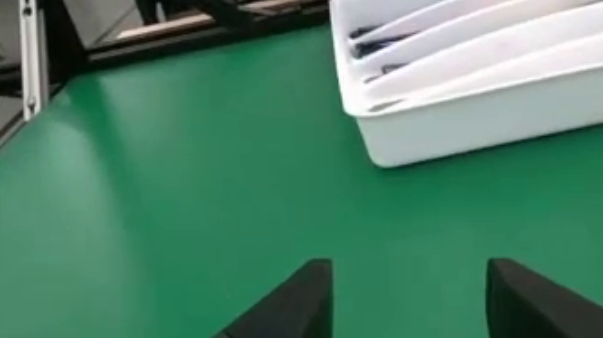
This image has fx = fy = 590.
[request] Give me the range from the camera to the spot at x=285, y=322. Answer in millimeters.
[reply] Estimated at 77 mm.
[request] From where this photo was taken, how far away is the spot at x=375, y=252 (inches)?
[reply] Maybe 12.7 in.
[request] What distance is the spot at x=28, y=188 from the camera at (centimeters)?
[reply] Close to 49.9 cm.
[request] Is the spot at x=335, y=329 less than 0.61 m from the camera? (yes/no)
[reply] Yes.
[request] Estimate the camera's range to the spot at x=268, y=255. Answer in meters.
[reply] About 0.344 m.
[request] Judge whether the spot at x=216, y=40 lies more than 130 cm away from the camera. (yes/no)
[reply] No.
